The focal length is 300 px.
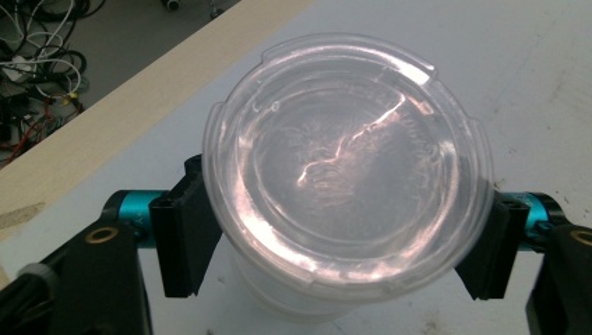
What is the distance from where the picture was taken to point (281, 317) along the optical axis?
20.5 cm

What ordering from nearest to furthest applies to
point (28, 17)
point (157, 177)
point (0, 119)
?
point (157, 177) → point (0, 119) → point (28, 17)

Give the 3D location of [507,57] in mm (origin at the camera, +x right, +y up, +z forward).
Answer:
(213, 111, 303)

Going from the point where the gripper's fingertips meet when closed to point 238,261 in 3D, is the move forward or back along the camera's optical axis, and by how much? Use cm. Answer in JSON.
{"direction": "forward", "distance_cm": 10.1}

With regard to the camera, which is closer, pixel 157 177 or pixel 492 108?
pixel 157 177

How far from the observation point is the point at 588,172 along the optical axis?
0.258m

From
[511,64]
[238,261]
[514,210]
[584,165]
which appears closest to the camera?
[514,210]

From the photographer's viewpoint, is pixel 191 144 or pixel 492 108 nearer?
pixel 191 144

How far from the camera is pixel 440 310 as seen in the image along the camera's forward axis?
8.28 inches

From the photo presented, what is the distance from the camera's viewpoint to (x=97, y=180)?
234mm

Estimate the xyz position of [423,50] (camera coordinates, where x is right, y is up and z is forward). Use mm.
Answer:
(127, 116, 301)

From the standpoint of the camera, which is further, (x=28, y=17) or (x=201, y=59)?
(x=28, y=17)

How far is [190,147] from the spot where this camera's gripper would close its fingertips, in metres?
0.168

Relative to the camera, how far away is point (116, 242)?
0.206 ft

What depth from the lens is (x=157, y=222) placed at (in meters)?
0.075

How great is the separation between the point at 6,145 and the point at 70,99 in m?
0.226

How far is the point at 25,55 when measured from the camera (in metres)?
1.046

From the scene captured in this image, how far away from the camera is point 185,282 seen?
77mm

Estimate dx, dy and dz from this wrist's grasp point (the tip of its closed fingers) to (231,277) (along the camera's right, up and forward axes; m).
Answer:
(-0.056, -0.070, 0.100)

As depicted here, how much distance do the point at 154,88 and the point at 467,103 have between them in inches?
11.72

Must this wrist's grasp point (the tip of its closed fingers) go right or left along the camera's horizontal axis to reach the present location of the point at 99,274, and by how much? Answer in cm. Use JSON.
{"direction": "left", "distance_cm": 4.5}

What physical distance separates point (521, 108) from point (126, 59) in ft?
3.912

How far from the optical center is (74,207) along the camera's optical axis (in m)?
0.225

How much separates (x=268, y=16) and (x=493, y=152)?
0.266 meters

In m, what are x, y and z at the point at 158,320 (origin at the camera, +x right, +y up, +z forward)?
(-0.093, -0.103, 0.203)

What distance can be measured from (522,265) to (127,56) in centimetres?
125.2

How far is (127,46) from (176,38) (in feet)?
0.578
